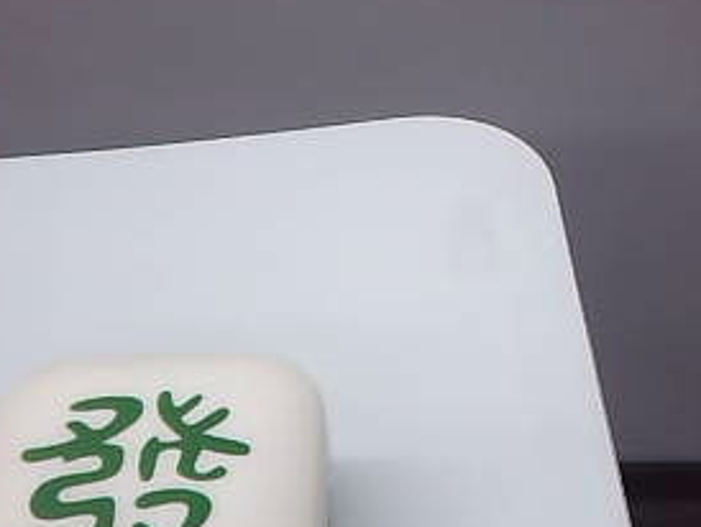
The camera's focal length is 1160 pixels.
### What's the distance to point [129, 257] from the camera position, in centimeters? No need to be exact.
43 cm

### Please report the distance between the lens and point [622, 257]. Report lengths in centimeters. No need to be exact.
99 cm

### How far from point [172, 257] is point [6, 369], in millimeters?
73 mm

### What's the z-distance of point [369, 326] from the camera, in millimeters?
400 mm

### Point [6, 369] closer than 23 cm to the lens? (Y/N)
N

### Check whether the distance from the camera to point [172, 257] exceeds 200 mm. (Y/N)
Y

